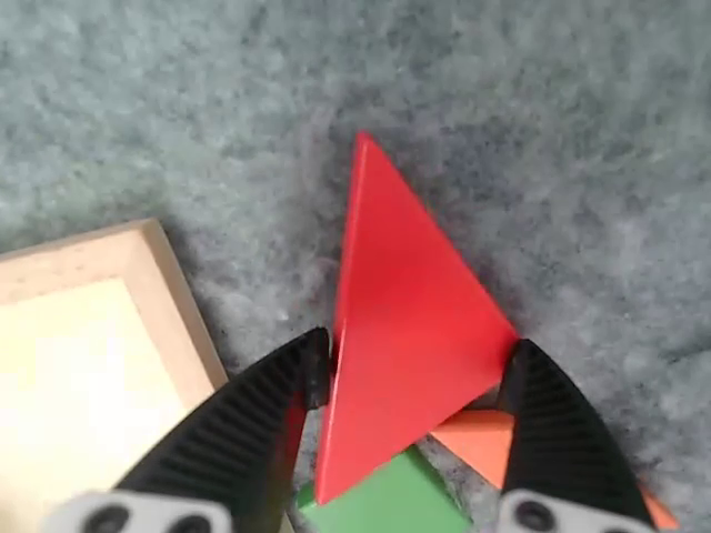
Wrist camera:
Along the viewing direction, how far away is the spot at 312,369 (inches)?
~4.2 inches

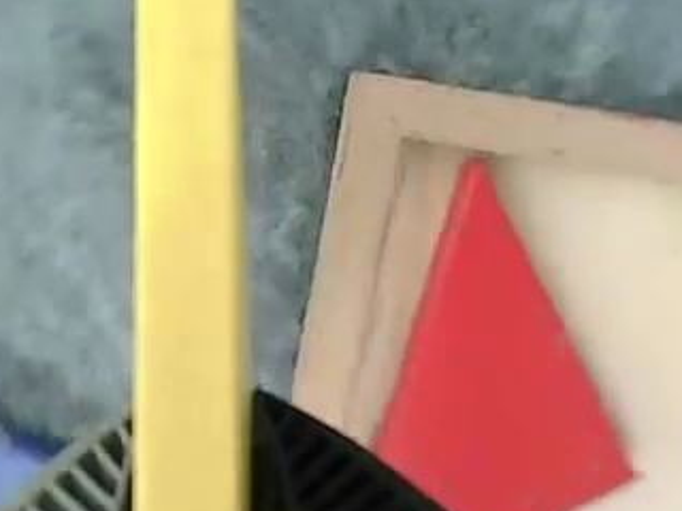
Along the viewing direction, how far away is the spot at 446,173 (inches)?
~7.1 inches

